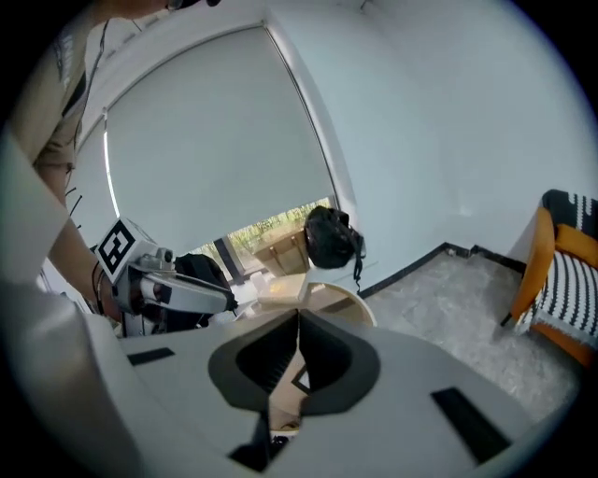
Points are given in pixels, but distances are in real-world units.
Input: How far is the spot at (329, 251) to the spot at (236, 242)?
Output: Approximately 0.722 m.
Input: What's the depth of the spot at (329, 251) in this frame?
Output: Its depth is about 0.738 m.
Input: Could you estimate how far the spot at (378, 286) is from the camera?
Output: Somewhere near 0.977 m.
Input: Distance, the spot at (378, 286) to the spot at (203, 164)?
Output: That's roughly 1.530 m.
